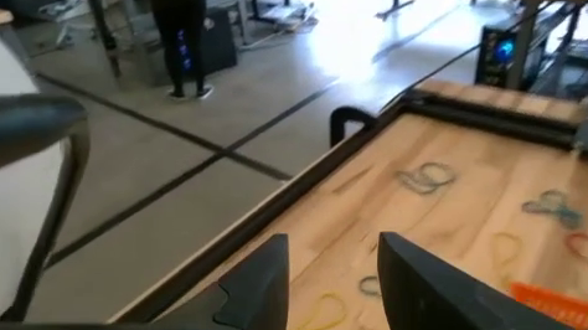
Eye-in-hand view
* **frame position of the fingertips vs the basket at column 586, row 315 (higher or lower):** Higher.
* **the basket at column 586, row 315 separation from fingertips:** 37.3 centimeters.
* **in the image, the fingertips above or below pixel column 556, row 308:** Above.
